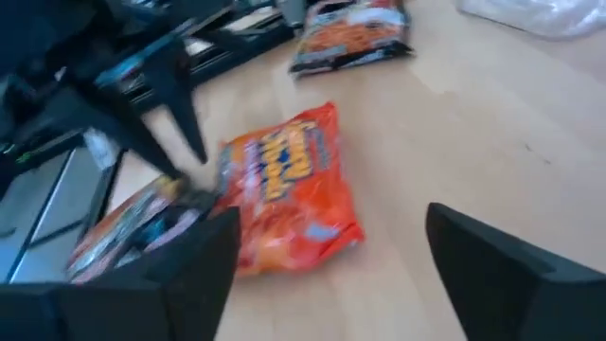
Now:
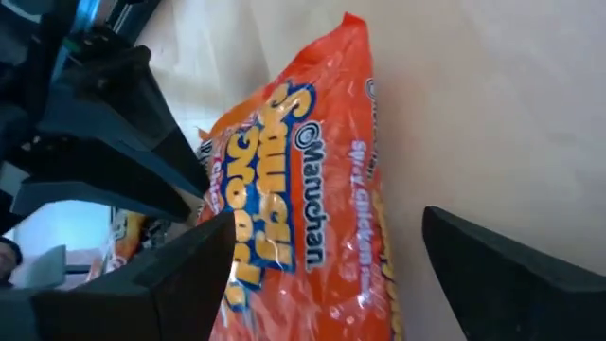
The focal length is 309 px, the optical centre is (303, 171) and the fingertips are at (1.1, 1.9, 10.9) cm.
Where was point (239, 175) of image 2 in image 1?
[271, 149]
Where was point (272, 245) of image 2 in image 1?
[298, 171]
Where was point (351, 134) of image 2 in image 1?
[334, 136]
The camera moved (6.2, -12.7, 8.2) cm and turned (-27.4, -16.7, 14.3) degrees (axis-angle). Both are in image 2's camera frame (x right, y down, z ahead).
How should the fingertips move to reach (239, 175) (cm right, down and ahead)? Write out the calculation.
Same point in image 1: (271, 149)
Lens distortion: small
With the camera's turn undone = (271, 149) rotated by (27.4, 16.7, -14.3) degrees = (339, -20)
Shift in y = -20 - 175 = -195 px
Pixels from centre = -20 - 171 = -191 px
Depth = (focal length · move down - pixels from centre · move ahead) / shift = (309 · (-12.7) - (-191) · 8.2) / (-195) = (-3924.3 - (-1566.2)) / (-195) = -2358.1 / (-195) = 12.1 cm
Right of the camera = (x - centre x) · depth / focal length = (239 - 303) · 12.1 / 309 = -2.5 cm
Down from the camera = (y - centre y) · depth / focal length = (175 - 171) · 12.1 / 309 = 0.2 cm
From the fingertips = (right, down, depth) - fingertips = (-2.5, 0.2, 12.1) - (1.1, 1.9, 10.9) = (-3.6, -1.7, 1.2) cm
If I closed now, would that point be between the fingertips? no
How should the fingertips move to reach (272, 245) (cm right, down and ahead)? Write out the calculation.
Same point in image 1: (298, 171)
Lens distortion: small
With the camera's turn undone = (298, 171) rotated by (27.4, 16.7, -14.3) degrees = (376, -3)
Shift in y = -3 - 245 = -248 px
Pixels from centre = -3 - 171 = -174 px
Depth = (focal length · move down - pixels from centre · move ahead) / shift = (309 · (-12.7) - (-174) · 8.2) / (-248) = (-3924.3 - (-1426.8)) / (-248) = -2497.5 / (-248) = 10.1 cm
Right of the camera = (x - centre x) · depth / focal length = (272 - 303) · 10.1 / 309 = -1.0 cm
Down from the camera = (y - centre y) · depth / focal length = (245 - 171) · 10.1 / 309 = 2.4 cm
From the fingertips = (right, down, depth) - fingertips = (-1.0, 2.4, 10.1) - (1.1, 1.9, 10.9) = (-2.1, 0.5, -0.8) cm
If I closed now, would that point be between the fingertips? maybe
